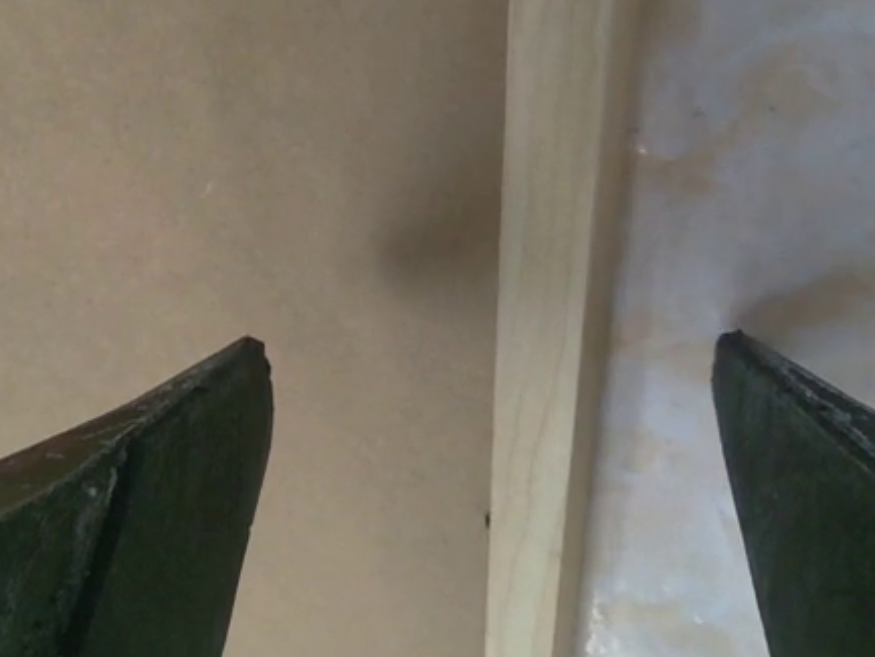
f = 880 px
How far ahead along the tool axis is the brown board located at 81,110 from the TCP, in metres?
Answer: 0.060 metres.
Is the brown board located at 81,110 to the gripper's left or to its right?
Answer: Left.
